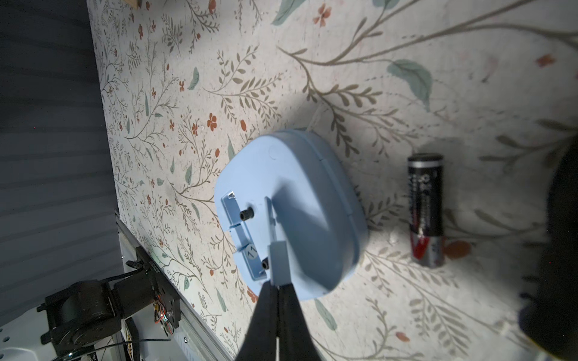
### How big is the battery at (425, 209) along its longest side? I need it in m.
0.048 meters

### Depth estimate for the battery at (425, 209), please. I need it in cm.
8.9 centimeters

